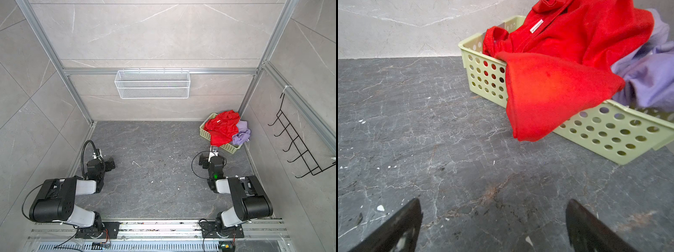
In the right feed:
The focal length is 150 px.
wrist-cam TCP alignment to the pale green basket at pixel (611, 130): 139 mm to the right and 0 mm up
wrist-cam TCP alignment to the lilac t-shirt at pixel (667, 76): 173 mm to the right and 59 mm up
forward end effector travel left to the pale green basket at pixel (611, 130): 86 mm
